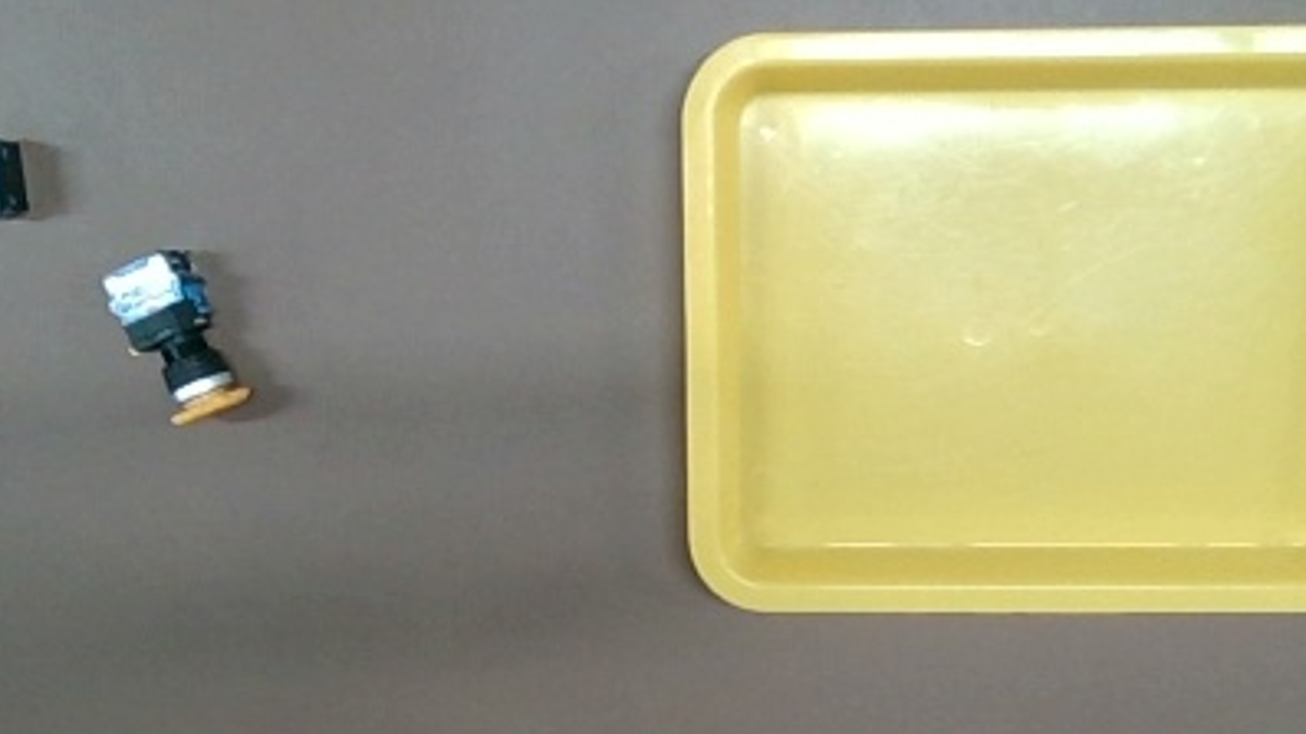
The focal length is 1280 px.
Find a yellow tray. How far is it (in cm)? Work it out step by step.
Location: (1057, 307)
Opposite edges: (1067, 34), (1067, 607)
Size in the image = 607 - 34 = 573 px
True size ≈ 25.9 cm
Depth = focal length · true size / size in the image = 1280 · 25.9 / 573 = 57.9 cm
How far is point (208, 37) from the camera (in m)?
0.588
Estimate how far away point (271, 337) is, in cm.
62.1
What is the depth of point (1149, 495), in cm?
61.6
